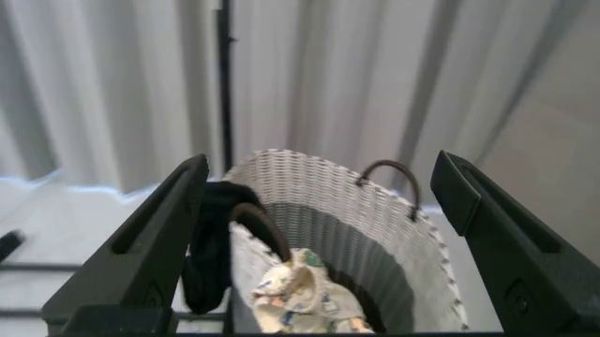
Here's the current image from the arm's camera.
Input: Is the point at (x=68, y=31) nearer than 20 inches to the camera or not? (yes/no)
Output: no
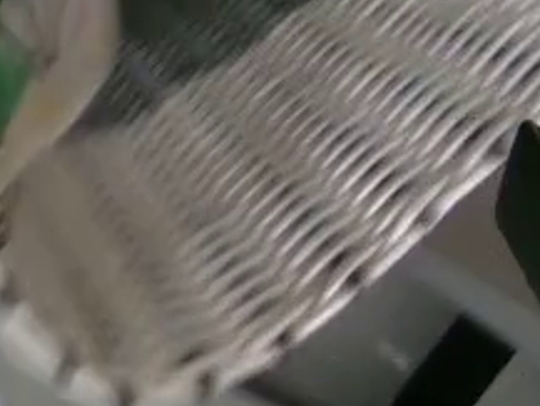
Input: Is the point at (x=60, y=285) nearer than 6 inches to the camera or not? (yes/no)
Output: no
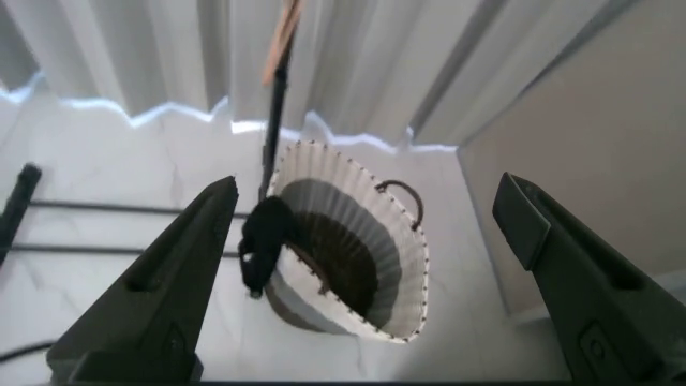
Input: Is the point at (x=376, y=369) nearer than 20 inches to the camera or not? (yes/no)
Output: no
